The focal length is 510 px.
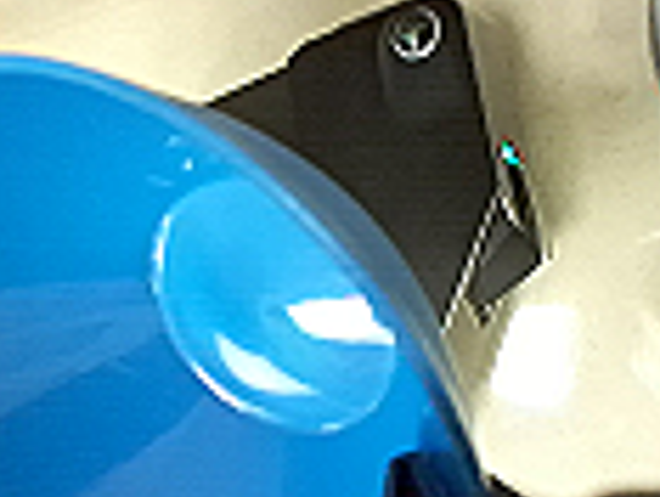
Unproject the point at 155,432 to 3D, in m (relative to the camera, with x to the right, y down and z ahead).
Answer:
(-0.065, 0.069, 0.193)

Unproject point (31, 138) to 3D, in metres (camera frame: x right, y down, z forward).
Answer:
(-0.085, -0.031, 0.150)

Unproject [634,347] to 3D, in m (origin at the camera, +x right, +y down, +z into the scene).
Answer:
(0.428, 0.139, 0.694)

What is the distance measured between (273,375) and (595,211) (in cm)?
66.6

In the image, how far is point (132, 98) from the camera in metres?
0.114

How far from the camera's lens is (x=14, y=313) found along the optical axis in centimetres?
17.8

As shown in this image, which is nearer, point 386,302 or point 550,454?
point 386,302

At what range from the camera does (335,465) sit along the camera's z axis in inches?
6.95

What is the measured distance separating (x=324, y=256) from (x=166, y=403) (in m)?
0.084

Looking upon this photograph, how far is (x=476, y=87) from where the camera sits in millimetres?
520

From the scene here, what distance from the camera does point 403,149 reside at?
0.551m

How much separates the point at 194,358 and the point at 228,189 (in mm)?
71

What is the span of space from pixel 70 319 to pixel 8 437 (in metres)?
0.043

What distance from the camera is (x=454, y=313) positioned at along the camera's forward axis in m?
0.512

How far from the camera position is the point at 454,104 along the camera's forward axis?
52.8cm

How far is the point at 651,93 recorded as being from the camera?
0.682 metres

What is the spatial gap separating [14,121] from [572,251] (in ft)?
2.407

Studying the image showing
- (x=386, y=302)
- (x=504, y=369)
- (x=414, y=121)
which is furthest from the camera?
(x=504, y=369)

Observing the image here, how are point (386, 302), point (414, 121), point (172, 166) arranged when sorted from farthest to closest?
point (414, 121) > point (172, 166) > point (386, 302)

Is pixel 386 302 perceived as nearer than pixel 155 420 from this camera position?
Yes

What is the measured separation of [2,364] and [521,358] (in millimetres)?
723

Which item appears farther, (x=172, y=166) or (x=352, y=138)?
(x=352, y=138)

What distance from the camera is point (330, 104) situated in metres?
0.604
